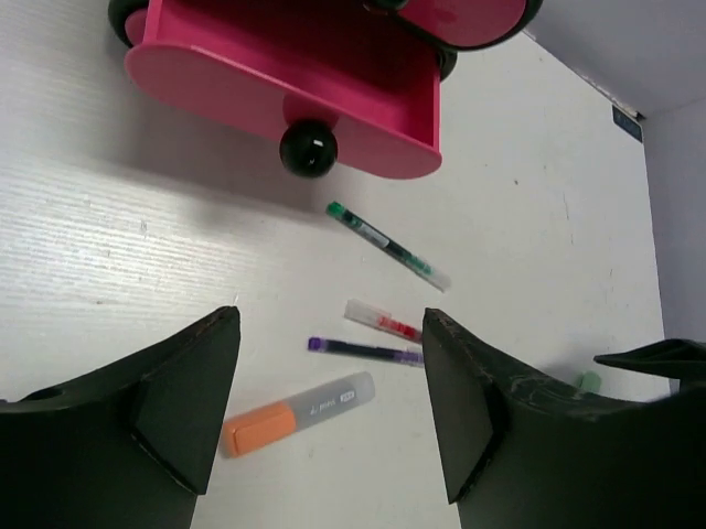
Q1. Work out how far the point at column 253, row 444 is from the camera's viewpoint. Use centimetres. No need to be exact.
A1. Maybe 27 centimetres.

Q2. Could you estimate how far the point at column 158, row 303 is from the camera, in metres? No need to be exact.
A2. Roughly 0.26 metres from the viewpoint.

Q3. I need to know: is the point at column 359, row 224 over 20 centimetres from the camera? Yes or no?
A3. Yes.

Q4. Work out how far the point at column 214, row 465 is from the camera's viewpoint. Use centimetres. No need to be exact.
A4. Estimated at 27 centimetres.

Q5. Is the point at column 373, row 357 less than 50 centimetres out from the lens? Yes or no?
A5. Yes.

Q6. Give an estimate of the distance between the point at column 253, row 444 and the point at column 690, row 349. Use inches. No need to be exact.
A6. Approximately 16 inches.

